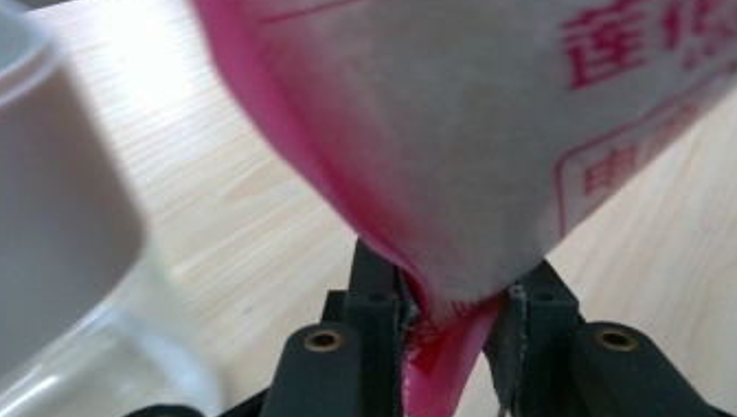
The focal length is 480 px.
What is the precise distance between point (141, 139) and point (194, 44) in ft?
0.422

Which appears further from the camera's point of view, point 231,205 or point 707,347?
point 231,205

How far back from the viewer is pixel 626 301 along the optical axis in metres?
0.159

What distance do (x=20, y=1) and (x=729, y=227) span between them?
1.658 metres

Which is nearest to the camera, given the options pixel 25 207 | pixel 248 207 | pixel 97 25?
pixel 25 207

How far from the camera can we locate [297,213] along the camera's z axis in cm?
20.3

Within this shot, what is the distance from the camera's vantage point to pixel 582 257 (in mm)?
175

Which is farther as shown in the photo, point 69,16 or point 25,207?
point 69,16

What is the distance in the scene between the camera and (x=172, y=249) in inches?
7.47

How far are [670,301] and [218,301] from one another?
0.520ft

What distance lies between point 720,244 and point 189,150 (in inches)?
9.50

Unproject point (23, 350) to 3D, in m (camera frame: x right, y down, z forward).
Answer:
(-0.050, 0.021, 0.071)

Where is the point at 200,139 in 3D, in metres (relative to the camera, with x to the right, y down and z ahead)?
(-0.086, -0.035, 0.252)

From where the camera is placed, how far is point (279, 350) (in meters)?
0.151

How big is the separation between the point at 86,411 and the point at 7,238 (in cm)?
9.7

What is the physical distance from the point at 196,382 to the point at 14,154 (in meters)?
0.098

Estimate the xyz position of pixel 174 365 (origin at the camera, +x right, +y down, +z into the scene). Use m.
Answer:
(-0.060, 0.049, 0.149)

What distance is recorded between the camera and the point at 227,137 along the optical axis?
0.254m

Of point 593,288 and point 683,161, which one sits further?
point 683,161

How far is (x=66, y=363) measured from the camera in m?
0.152

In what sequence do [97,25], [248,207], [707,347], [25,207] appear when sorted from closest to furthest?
[25,207] → [707,347] → [248,207] → [97,25]

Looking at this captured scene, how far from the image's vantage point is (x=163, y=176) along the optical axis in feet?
0.747

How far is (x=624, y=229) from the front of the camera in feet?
0.611
